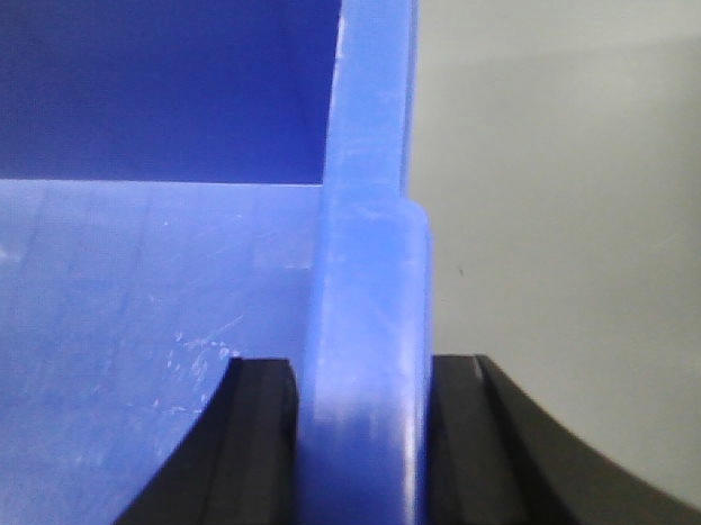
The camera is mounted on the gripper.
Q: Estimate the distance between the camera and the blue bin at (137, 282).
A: It's 278 mm away.
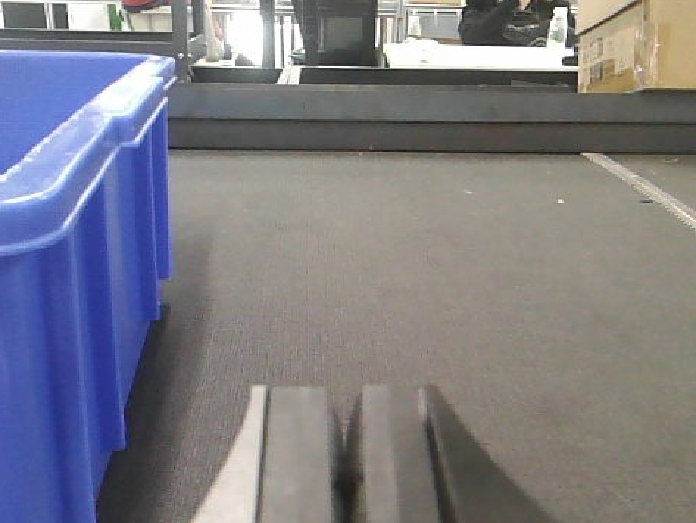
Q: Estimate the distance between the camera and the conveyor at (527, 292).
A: It's 559 mm away.
